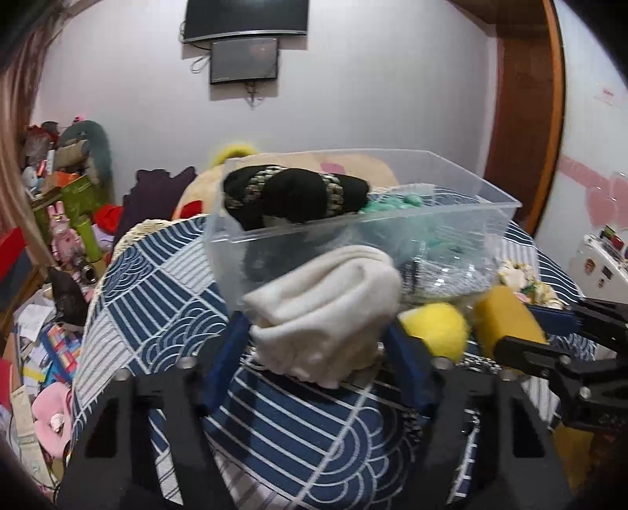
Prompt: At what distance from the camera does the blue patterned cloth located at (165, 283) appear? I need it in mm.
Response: 194

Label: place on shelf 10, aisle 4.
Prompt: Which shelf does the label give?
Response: The label gives shelf 10.

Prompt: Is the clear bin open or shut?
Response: Open

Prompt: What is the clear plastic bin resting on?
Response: A table with a patterned cloth

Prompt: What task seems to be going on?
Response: Sorting items into a bin

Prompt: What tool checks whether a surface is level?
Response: A spirit level

